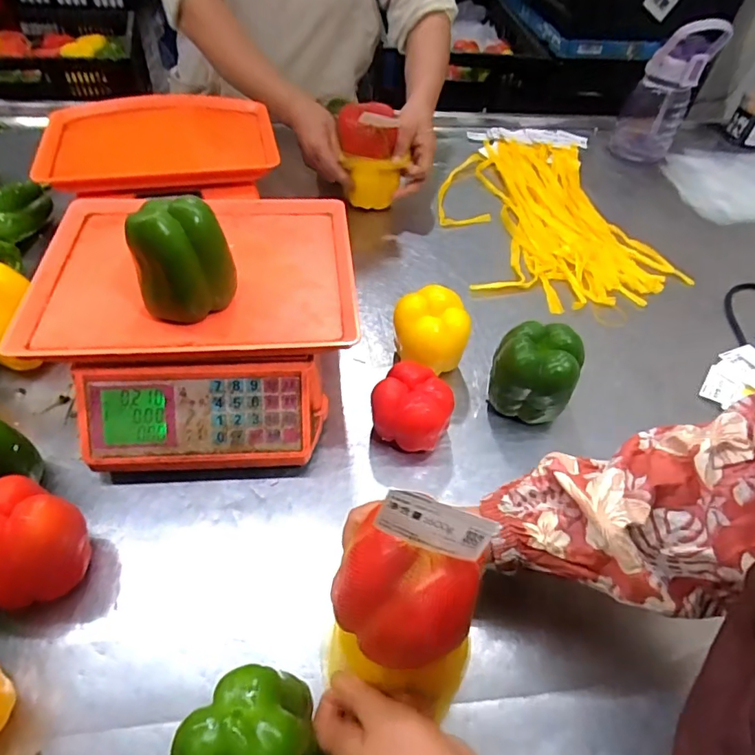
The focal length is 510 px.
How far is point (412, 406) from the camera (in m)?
0.49
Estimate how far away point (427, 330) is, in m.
0.55
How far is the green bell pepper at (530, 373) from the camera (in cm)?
54.6
